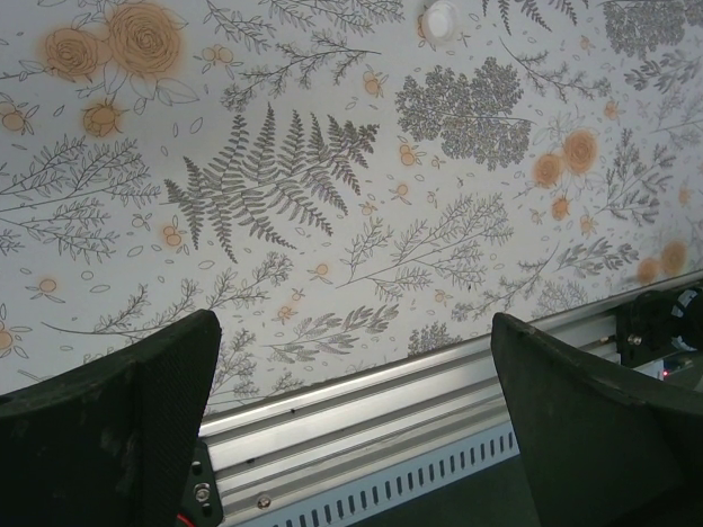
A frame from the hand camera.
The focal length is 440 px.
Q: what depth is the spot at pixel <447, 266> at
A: I'd say 37.2 cm.
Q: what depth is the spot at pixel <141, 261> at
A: I'd say 28.7 cm.
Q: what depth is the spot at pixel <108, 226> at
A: I'd say 27.8 cm.
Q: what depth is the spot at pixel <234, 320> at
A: I'd say 31.5 cm.
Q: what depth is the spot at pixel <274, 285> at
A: I'd say 32.2 cm.
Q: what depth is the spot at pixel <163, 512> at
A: I'd say 10.7 cm.
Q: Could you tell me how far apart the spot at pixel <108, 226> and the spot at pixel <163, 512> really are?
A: It comes to 21.9 cm.
